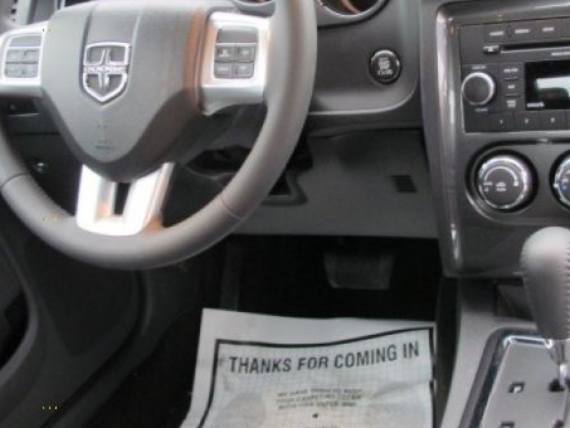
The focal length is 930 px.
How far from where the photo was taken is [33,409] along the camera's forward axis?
1.48 meters

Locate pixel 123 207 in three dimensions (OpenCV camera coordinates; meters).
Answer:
(-0.19, -0.01, 1.12)

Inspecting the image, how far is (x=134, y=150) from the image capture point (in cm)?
99

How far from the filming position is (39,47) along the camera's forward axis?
107 centimetres

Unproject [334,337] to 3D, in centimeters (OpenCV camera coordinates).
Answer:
(9, 22, 164)

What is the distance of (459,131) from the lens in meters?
1.14

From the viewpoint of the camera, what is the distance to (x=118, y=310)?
5.52 ft

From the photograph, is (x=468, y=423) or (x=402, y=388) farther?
(x=402, y=388)

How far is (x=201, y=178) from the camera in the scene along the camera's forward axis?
143 centimetres

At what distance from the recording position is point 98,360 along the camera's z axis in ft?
5.37

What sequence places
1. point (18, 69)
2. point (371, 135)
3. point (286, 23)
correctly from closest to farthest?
point (286, 23) → point (18, 69) → point (371, 135)

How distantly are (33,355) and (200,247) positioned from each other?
24.3 inches

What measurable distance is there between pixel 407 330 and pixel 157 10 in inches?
32.7

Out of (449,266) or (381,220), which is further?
(381,220)

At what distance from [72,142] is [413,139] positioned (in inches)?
19.9

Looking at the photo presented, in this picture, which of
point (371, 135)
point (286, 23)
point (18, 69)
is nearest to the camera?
point (286, 23)

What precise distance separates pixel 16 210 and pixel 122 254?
15cm

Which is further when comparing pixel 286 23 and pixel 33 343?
pixel 33 343

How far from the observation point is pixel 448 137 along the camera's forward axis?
1.14 meters

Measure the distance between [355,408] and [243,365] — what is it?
0.23 meters

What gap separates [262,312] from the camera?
1.78m

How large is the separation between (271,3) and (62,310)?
0.63 metres

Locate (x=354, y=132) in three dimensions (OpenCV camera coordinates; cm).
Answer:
(10, -12, 132)
